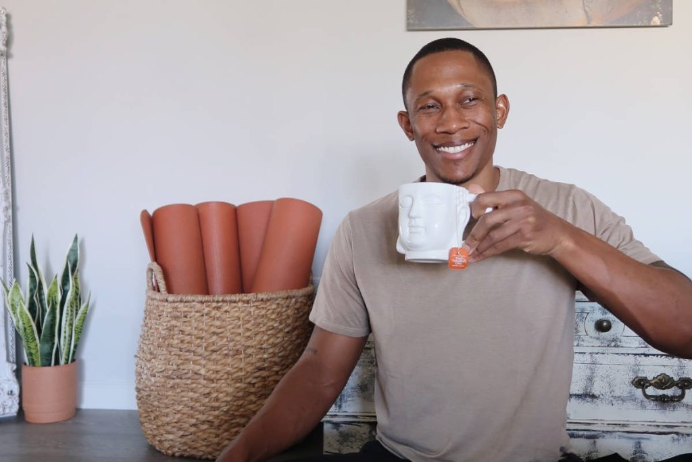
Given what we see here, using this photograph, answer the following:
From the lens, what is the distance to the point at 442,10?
211cm

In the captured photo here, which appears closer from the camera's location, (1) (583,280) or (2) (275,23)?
(1) (583,280)

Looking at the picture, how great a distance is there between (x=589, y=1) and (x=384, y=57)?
70 centimetres

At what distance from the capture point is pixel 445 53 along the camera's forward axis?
4.00 ft

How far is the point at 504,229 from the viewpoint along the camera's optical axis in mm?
912

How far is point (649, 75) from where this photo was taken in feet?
6.78

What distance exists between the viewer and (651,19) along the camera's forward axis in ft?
6.70

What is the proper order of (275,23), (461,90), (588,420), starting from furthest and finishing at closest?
(275,23) → (588,420) → (461,90)

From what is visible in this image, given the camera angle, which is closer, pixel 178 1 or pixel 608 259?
pixel 608 259

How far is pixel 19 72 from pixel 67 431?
134 cm

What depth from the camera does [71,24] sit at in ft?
7.66

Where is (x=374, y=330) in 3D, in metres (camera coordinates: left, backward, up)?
(-0.06, -1.24, -0.20)

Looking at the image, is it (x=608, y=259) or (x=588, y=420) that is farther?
(x=588, y=420)

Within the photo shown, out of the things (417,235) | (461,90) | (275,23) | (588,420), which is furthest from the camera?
(275,23)

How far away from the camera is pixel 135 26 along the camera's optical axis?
2.30 metres

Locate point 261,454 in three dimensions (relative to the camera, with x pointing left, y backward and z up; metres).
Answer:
(0.15, -1.10, -0.39)

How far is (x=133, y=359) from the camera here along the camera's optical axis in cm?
235

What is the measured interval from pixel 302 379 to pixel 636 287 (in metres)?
0.63

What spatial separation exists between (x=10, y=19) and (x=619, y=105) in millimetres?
2243

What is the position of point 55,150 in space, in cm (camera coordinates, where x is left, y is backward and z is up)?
(110, -236, 31)

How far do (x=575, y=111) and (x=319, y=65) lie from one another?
895 mm

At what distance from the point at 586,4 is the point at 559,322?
1.36m

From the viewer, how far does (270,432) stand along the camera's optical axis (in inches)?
44.4
